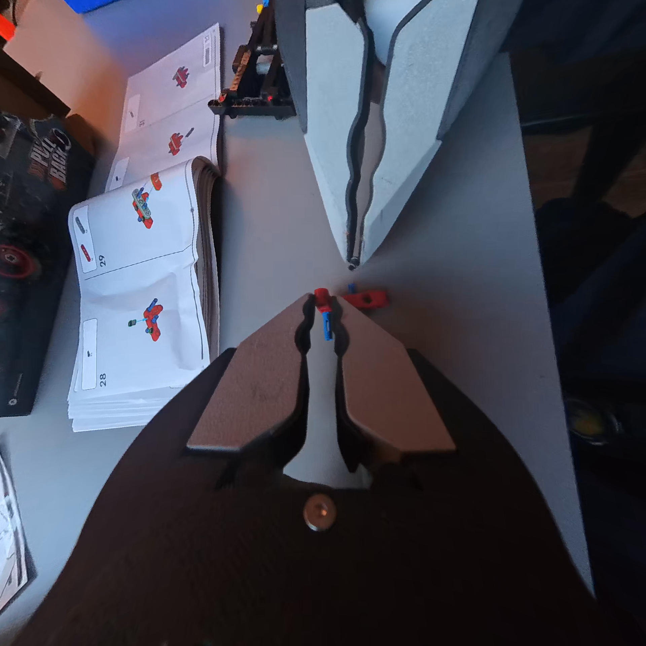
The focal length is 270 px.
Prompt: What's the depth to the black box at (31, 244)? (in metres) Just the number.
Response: 0.232

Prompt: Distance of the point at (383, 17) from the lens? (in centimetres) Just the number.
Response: 11.4

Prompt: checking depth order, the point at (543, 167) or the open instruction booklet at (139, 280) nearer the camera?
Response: open instruction booklet at (139, 280)

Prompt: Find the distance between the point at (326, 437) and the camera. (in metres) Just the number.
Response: 0.148

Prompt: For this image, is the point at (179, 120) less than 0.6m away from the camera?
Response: Yes

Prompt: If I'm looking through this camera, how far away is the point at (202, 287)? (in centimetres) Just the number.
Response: 18.5

